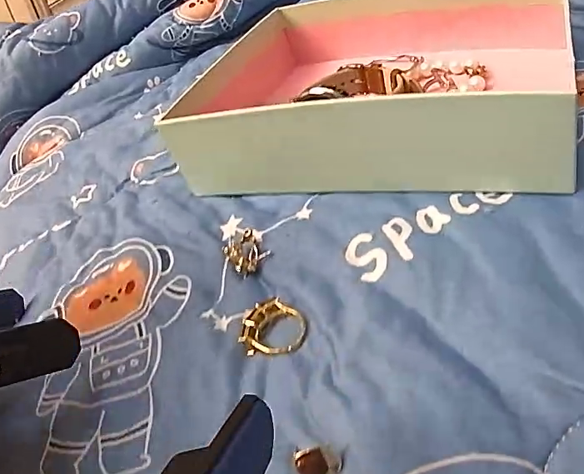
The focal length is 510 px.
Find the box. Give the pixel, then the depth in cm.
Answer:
(374, 156), 21.4 cm

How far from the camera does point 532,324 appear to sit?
15.2 centimetres

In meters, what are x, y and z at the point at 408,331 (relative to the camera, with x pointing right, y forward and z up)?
(0.039, 0.168, -0.032)

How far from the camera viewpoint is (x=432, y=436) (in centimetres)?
13.8

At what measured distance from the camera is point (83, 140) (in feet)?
1.300

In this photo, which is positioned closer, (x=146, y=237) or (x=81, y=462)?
(x=81, y=462)

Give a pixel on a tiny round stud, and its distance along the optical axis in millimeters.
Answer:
(317, 462), 141 millimeters

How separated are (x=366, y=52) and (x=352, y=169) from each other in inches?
6.00

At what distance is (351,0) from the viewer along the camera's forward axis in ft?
1.031

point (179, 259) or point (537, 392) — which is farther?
point (179, 259)

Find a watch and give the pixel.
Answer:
(349, 83)

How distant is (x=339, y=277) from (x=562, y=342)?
0.286 ft

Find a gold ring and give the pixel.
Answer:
(272, 329)

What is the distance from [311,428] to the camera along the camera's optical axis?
154 mm

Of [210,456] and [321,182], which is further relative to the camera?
[321,182]

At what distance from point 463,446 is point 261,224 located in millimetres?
140

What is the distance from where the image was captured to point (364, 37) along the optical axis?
33.1 centimetres

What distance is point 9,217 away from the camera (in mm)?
345

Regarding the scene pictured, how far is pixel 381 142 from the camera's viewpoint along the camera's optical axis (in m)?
0.208

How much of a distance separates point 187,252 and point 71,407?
0.298ft

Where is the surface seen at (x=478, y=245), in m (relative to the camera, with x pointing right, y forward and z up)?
(0.069, 0.182, -0.003)
